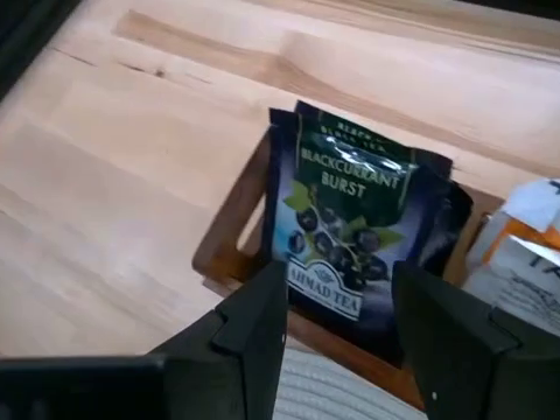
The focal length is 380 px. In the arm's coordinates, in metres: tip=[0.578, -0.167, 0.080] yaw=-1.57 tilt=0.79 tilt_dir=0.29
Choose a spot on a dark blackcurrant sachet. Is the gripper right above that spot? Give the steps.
Dark blackcurrant sachet: at (350, 222)
Going straight down, the gripper lands at: (358, 290)
Error right in the picture ~ 0.000 m
Error up in the picture ~ 0.021 m
Picture right, in the arm's axes = (cos(yaw), sin(yaw)) = (cos(-1.57), sin(-1.57)) = (0.001, -1.000)
Picture up, in the arm's axes = (-sin(yaw), cos(yaw)) = (1.000, 0.001)
Move = error right * picture right + error up * picture up = 0.000 * (0.001, -1.000) + 0.021 * (1.000, 0.001) = (0.021, 0.000) m
Goal = tip + move = (0.578, -0.167) + (0.021, 0.000) = (0.599, -0.167) m
Length of the move = sqrt(0.021**2 + 0.000**2) = 0.021 m
Lined up (within 0.02 m)? 0.021 >= 0.02, so no
